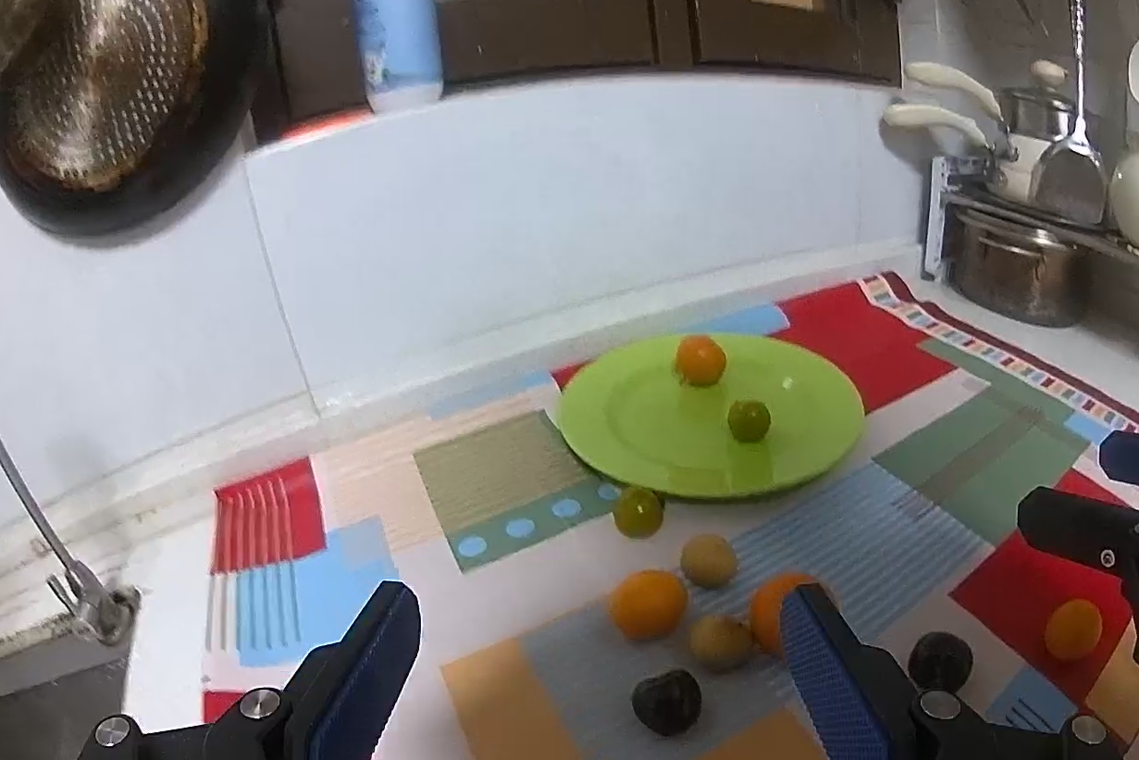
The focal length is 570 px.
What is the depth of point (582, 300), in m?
0.471
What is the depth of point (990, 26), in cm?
46.4
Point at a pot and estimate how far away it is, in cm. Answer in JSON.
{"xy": [1024, 273], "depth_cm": 48.9}
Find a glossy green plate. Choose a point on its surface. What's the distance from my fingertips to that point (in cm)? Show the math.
Where the fingertips would meet: at (598, 588), depth ≈ 13.1 cm
Glossy green plate: at (644, 428), depth ≈ 40.6 cm
Forward = object depth - fingertip depth = 40.6 - 13.1 = 27.5 cm
Right of the fingertips ≈ 3.3 cm
Down from the fingertips ≈ -4.3 cm
Total distance = √(forward² + right² + down²) = √(27.5² + 3.3² + (-4.3)²) = 28.0 cm
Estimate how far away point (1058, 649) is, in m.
0.192
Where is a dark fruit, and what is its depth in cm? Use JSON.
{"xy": [670, 700], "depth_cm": 21.0}
